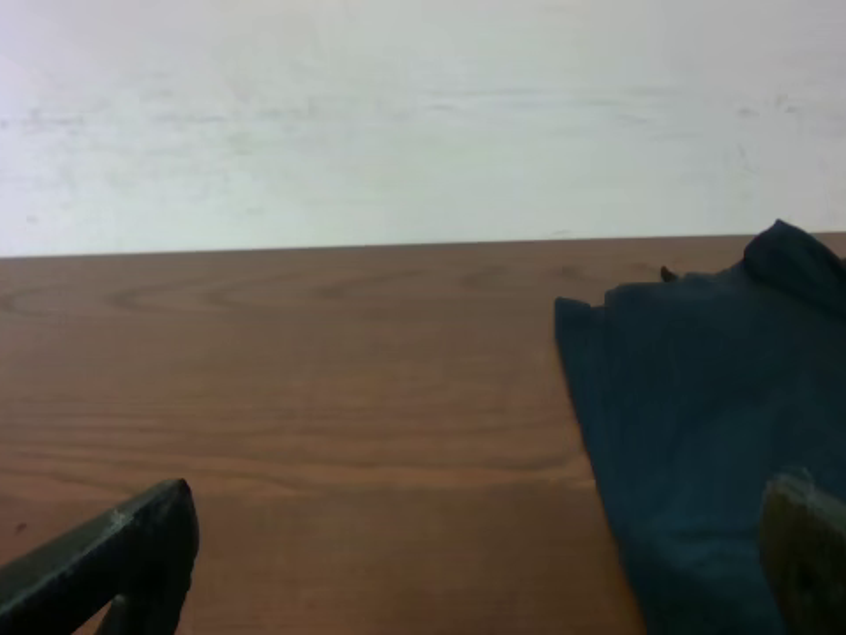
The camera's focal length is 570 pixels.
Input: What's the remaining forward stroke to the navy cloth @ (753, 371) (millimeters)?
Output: 247 millimeters
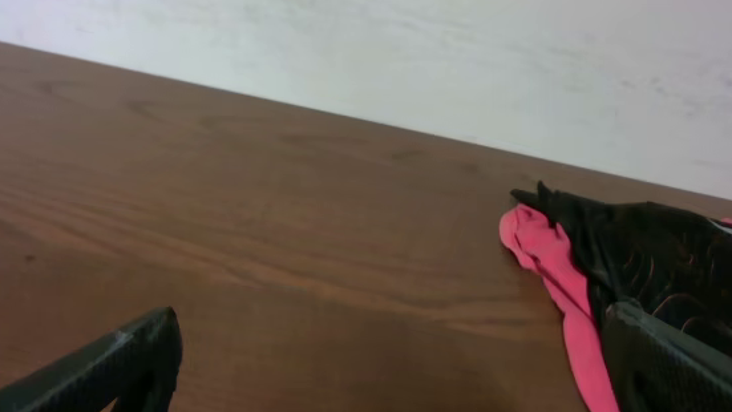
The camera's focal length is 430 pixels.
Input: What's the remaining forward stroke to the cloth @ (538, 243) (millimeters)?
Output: 268 millimeters
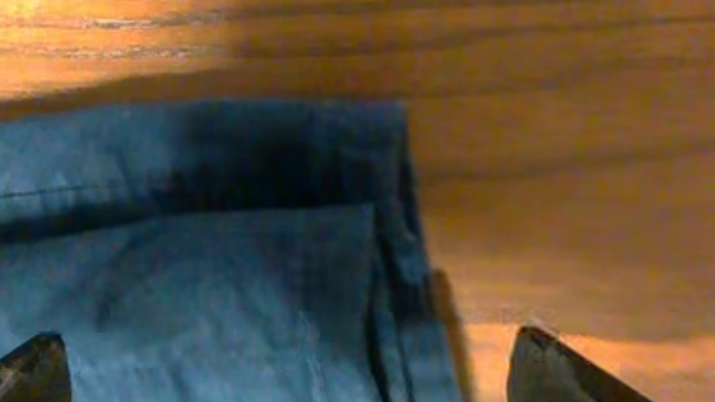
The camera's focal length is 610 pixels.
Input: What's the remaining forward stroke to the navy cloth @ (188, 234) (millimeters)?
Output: 36 millimeters
